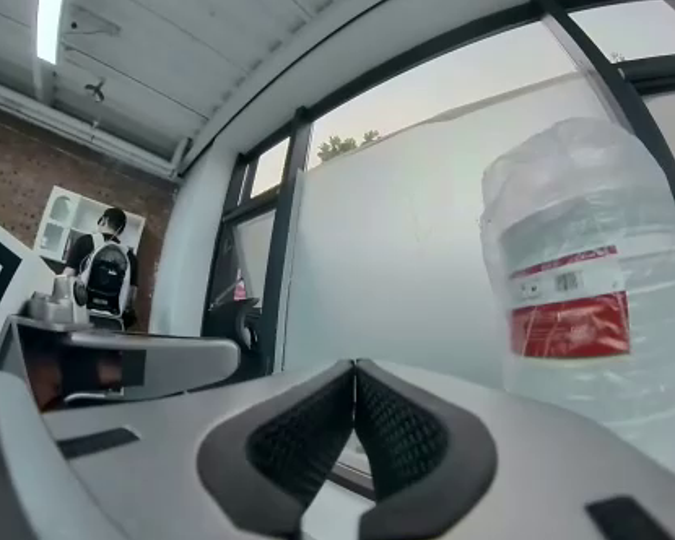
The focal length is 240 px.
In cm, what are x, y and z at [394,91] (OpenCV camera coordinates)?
(30.2, -96.1, 109.8)

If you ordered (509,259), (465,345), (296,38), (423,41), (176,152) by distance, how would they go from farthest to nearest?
1. (176,152)
2. (296,38)
3. (423,41)
4. (465,345)
5. (509,259)

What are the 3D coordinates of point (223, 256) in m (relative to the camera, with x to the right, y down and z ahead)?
(-0.935, -0.099, 1.929)

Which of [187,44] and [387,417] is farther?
[187,44]

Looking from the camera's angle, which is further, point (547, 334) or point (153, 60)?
point (153, 60)

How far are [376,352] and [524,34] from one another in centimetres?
158.6

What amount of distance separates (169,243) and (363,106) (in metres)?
2.116

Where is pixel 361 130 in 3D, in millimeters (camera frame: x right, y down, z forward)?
(127, -756, 1200)

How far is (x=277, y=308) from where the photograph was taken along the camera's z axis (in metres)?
1.326

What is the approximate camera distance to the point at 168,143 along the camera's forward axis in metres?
2.170

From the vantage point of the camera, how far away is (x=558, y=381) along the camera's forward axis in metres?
0.174

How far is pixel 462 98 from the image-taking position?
83.3cm

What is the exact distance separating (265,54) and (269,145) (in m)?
0.706

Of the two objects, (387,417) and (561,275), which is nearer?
(387,417)

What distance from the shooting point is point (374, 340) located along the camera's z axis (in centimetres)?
95.1

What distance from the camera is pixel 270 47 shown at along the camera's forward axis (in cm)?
128.2

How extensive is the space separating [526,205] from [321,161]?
1337 mm

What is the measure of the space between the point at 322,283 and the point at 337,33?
4.540ft

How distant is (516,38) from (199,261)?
2.508m

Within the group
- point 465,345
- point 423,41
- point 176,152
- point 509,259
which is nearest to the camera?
point 509,259

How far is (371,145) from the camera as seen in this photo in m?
1.117

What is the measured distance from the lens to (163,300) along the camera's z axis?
1.956 m

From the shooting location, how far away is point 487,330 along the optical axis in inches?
27.10
